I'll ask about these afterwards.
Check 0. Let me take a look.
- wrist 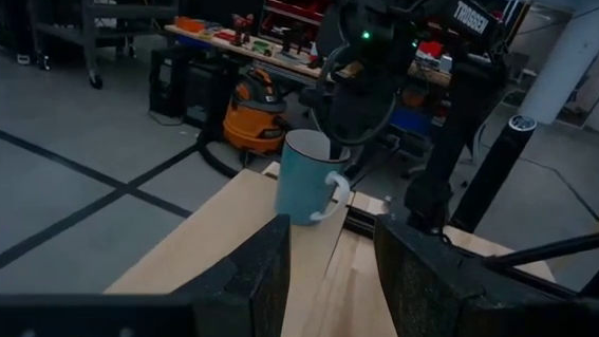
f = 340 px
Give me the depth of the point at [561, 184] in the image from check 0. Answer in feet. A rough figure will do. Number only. 12
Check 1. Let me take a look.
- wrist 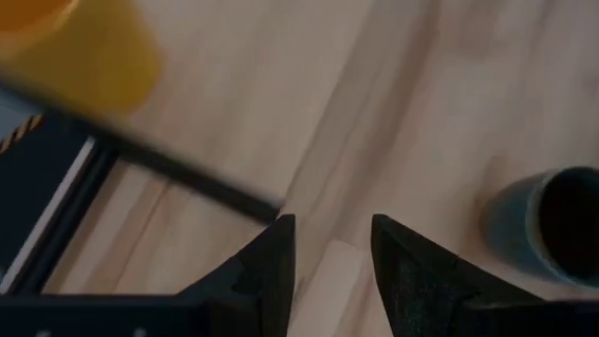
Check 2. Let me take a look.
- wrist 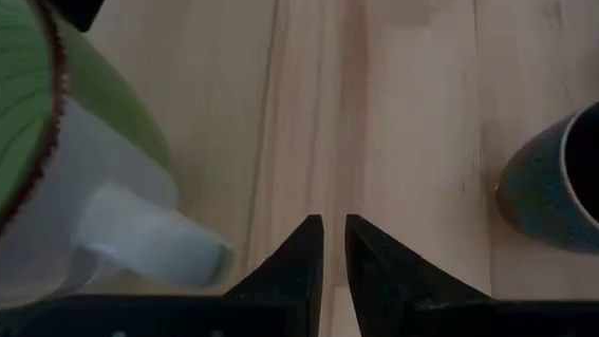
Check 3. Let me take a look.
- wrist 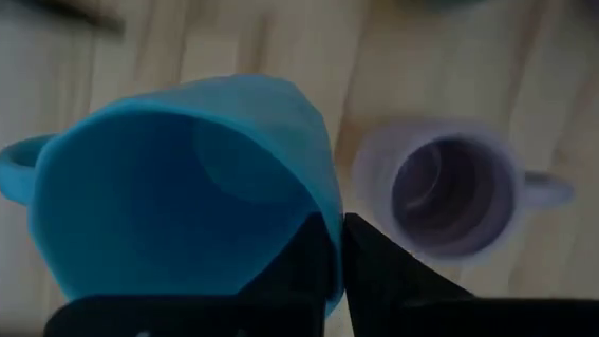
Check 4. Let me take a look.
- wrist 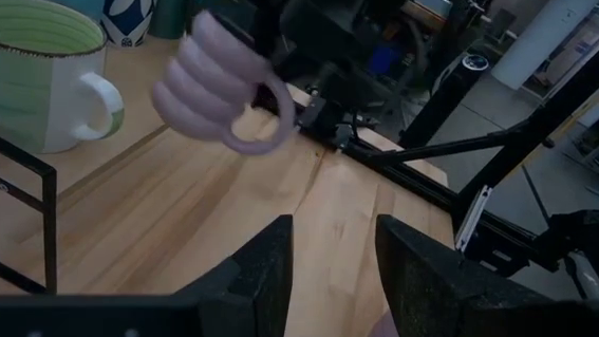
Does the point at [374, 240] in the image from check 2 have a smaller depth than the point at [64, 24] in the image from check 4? Yes
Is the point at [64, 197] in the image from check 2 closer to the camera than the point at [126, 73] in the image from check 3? Yes
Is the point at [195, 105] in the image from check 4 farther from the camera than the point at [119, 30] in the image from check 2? Yes
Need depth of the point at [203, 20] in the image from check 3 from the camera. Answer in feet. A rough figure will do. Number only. 1
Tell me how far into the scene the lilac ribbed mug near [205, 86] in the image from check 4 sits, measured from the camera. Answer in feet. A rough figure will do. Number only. 1
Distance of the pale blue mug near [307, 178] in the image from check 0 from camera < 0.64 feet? No
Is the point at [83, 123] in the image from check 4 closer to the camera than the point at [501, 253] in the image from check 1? Yes
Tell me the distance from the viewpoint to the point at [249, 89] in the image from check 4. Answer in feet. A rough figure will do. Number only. 1
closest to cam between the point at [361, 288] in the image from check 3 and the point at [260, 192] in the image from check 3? point at [361, 288] in the image from check 3
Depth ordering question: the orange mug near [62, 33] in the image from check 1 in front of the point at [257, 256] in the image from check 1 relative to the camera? No
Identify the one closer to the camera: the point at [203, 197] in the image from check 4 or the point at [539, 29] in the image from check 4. point at [203, 197] in the image from check 4
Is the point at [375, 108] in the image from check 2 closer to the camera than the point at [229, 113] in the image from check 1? No
